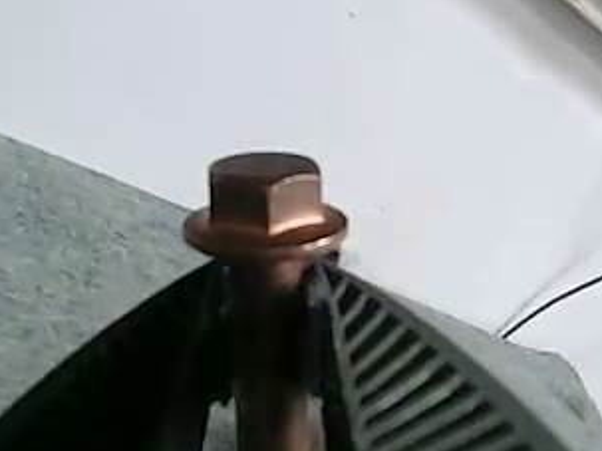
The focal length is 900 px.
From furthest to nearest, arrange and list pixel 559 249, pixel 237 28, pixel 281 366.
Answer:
pixel 559 249, pixel 237 28, pixel 281 366

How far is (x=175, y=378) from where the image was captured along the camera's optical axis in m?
0.105

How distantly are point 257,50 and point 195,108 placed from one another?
0.048m

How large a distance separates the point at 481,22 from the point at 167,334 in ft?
1.598

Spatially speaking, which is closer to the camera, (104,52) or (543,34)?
(104,52)

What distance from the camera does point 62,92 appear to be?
469 mm

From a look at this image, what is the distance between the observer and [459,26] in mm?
553

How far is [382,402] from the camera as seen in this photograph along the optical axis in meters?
0.101

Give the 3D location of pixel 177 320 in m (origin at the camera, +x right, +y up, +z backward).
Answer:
(-0.016, -0.012, -0.114)

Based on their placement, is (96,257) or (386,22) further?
(386,22)

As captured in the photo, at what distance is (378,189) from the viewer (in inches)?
24.05

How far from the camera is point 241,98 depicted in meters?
0.518

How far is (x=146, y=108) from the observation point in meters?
0.495

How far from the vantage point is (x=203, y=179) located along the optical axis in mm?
543

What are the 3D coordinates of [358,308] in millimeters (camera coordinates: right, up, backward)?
(7, -10, -112)

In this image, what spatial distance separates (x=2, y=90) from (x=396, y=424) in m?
0.404

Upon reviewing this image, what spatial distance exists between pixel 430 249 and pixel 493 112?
11.8cm

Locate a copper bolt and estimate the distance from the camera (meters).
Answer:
(263, 255), 0.112 meters
